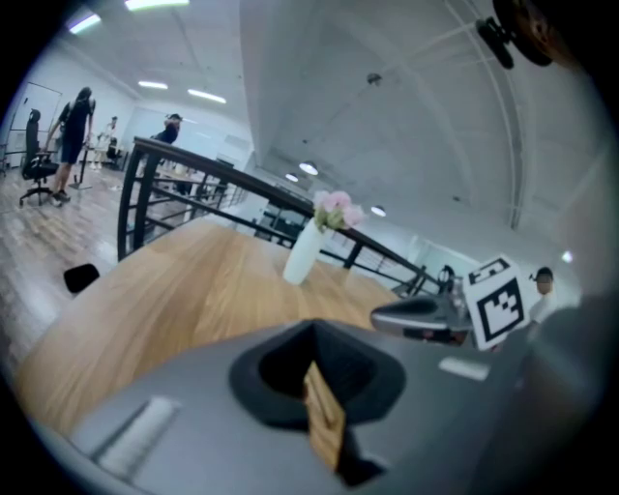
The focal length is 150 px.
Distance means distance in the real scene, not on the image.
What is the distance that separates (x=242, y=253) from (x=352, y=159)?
4.779m

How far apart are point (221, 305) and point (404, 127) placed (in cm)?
386.2

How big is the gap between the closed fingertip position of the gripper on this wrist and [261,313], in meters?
0.197

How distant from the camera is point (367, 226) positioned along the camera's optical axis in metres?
6.173

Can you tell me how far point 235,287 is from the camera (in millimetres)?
290

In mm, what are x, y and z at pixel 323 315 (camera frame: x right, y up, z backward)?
(31, -170, -345)

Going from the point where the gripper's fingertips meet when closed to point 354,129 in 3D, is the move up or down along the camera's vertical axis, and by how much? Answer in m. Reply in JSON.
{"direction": "up", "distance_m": 2.909}

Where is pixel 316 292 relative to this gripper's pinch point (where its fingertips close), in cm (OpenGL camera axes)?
(1.0, -8.8, -33.7)

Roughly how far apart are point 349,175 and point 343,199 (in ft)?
18.039

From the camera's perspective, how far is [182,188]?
224.6 centimetres

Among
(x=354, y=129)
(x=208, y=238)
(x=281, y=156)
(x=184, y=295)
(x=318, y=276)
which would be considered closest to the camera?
(x=184, y=295)

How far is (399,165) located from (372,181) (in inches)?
54.42

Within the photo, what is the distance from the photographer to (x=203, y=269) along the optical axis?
28.5 cm

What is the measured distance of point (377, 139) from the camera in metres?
2.880

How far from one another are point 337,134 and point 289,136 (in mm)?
1559

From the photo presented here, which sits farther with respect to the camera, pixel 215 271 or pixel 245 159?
pixel 245 159

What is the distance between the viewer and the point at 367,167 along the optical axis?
13.519 feet

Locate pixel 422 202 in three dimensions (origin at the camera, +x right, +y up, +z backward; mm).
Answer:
(3860, 1580, -4236)

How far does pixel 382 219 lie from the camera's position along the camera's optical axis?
592.6cm

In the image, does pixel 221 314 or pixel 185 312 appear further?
pixel 221 314

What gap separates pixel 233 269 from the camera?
35.0cm

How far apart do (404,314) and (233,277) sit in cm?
34.3

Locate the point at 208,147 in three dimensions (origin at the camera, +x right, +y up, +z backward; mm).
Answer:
(-3064, 3007, -3305)

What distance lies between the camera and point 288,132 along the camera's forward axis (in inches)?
145.55

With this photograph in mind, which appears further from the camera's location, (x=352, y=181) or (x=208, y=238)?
(x=352, y=181)

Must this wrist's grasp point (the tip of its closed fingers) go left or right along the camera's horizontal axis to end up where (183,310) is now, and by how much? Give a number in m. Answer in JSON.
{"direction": "left", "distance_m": 0.205}

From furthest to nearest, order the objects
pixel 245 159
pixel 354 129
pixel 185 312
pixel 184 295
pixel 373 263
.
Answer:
pixel 373 263, pixel 245 159, pixel 354 129, pixel 184 295, pixel 185 312
